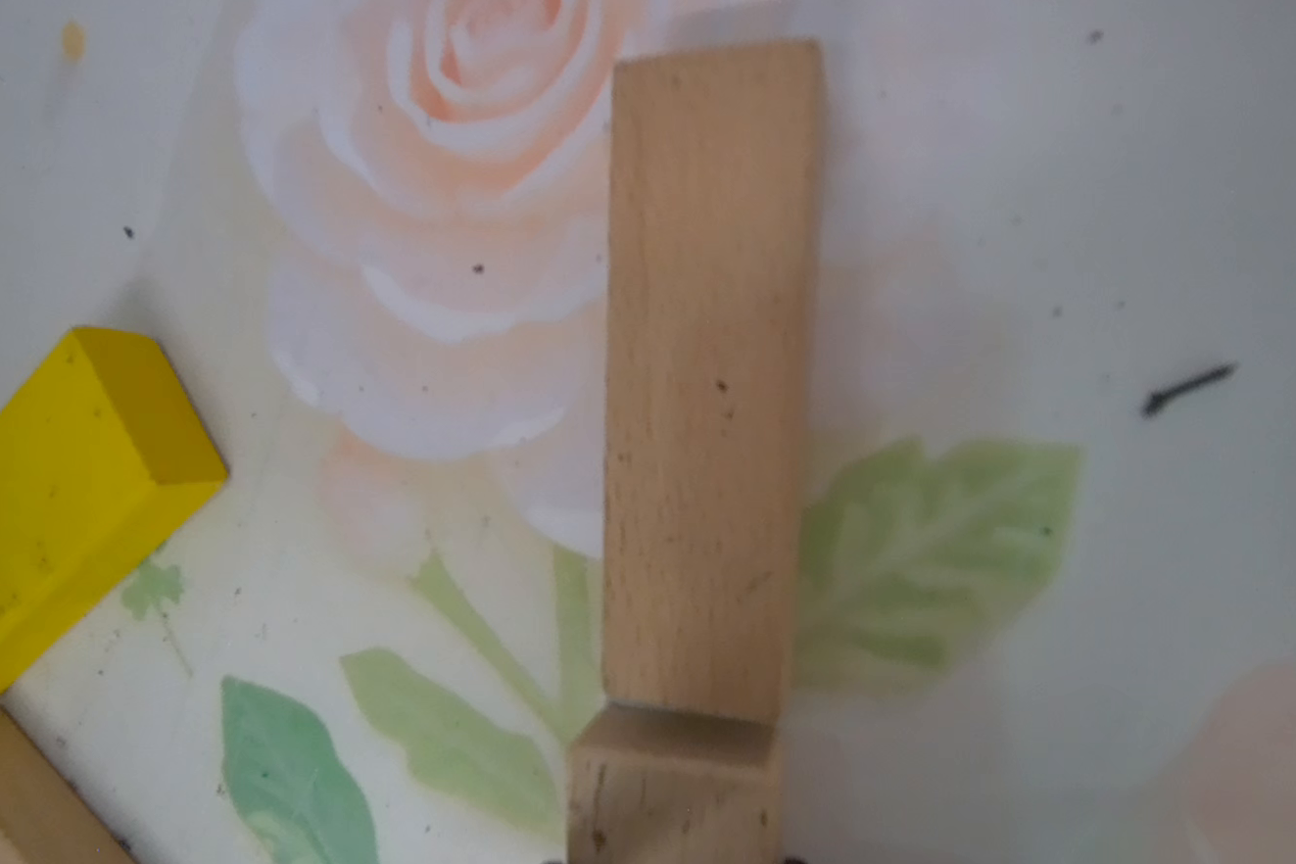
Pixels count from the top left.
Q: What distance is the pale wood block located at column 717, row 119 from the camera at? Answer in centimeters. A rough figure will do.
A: around 8 centimeters
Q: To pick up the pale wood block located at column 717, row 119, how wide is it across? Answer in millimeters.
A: around 24 millimeters
